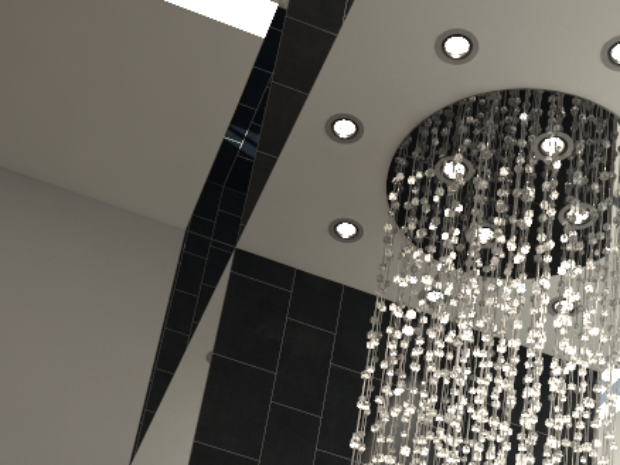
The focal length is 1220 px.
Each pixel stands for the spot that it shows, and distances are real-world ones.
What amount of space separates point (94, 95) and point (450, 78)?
5.74 ft

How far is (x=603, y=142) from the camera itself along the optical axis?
238 inches

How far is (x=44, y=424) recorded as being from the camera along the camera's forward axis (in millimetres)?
6074

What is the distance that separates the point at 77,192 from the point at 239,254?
3.15ft

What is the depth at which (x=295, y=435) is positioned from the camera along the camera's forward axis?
21.5 ft

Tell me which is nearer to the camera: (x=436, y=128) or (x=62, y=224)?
(x=436, y=128)

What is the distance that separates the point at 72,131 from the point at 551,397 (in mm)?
2797

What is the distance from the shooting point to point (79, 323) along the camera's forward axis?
650 centimetres

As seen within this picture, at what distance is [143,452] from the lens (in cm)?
617

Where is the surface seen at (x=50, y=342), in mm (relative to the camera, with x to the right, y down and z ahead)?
(-1341, 538, 6369)

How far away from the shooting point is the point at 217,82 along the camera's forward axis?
6.29m

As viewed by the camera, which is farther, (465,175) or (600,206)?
(465,175)

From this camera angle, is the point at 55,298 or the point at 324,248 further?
the point at 324,248

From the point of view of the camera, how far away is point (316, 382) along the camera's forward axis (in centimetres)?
680

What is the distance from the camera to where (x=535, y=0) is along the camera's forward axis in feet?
18.8

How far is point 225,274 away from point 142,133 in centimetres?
91

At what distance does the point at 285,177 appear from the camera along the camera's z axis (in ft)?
22.0

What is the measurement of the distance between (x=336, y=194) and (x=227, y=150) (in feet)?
2.02

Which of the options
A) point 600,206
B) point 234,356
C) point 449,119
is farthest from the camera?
point 234,356

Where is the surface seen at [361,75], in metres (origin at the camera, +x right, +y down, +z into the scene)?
(0.23, -0.69, 6.14)

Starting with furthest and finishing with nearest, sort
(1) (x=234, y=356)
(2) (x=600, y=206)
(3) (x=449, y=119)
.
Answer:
(1) (x=234, y=356) > (3) (x=449, y=119) > (2) (x=600, y=206)

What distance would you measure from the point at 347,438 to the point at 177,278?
4.21 feet

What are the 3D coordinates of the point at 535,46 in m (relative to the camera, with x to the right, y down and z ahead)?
(0.97, -0.76, 5.90)
